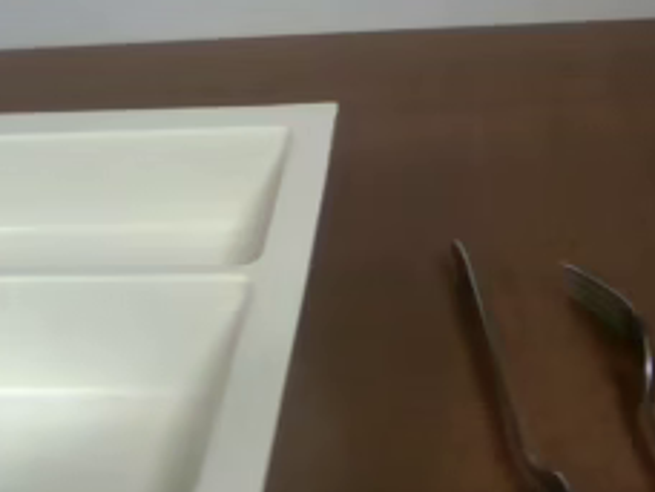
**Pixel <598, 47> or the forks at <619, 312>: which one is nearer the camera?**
forks at <619, 312>

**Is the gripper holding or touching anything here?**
No gripper is visible in the photo, and nothing is seen being held.

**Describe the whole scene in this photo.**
A white tray with separate compartments sits on the left side of a brown surface, and the parts of it in view are empty. To the right of the tray lie a fork and another slim metal utensil, both partly cut off by the photo's edge. A pale grey strip runs along the top behind the brown surface.

